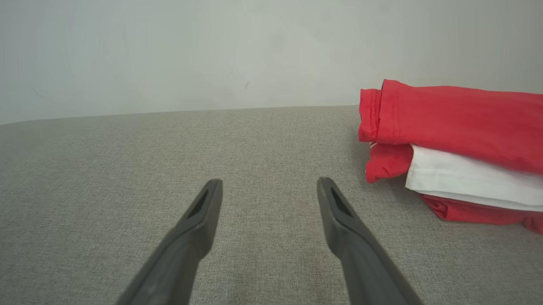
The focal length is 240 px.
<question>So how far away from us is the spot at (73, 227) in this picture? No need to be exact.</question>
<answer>Approximately 21 centimeters</answer>
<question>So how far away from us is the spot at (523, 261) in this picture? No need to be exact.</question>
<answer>Approximately 15 centimeters</answer>
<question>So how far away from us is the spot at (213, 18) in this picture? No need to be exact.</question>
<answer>Approximately 53 centimeters</answer>
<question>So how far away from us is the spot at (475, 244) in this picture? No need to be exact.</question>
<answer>Approximately 17 centimeters</answer>
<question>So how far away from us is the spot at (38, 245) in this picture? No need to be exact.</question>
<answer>Approximately 19 centimeters</answer>
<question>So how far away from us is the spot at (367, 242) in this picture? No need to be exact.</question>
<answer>Approximately 7 centimeters</answer>
